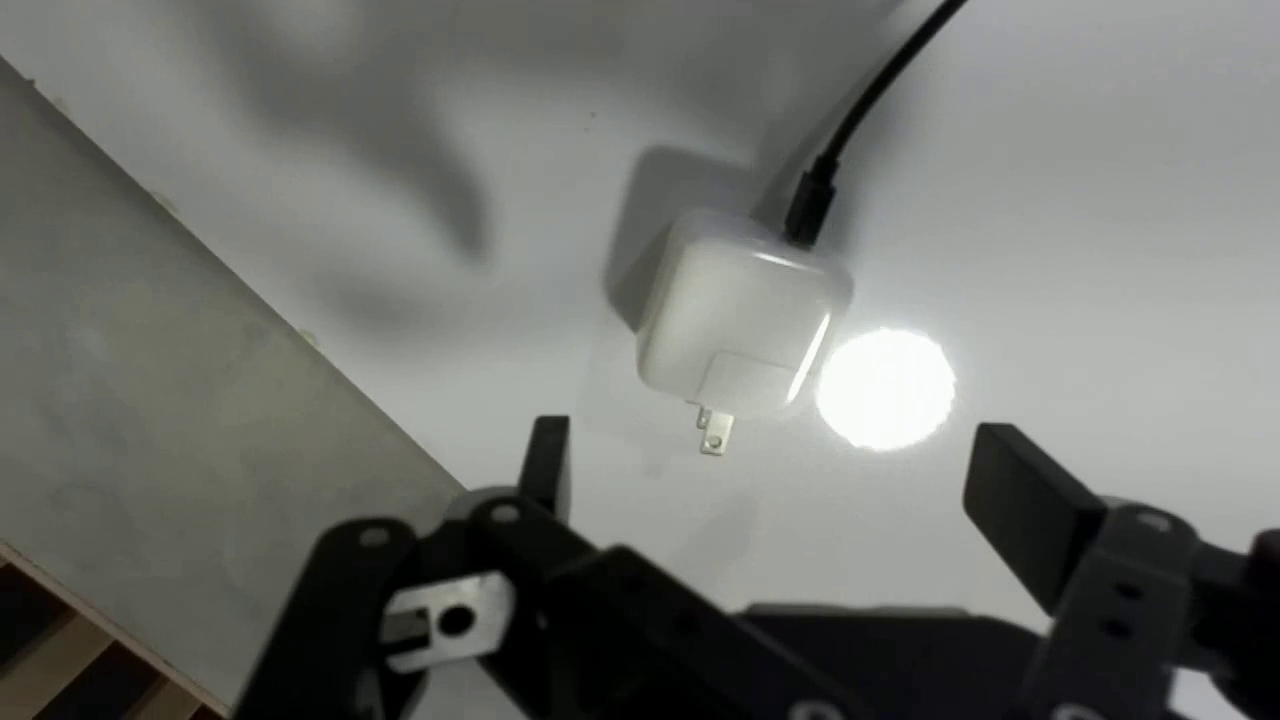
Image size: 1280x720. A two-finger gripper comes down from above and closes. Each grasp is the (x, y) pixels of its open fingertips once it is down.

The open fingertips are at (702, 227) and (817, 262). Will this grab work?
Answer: No

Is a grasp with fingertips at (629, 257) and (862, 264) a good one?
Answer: Yes

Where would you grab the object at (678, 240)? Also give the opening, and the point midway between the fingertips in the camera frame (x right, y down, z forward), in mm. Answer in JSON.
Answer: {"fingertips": [[639, 202], [877, 286]], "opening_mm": 68, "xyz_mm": [31, -31, 193]}

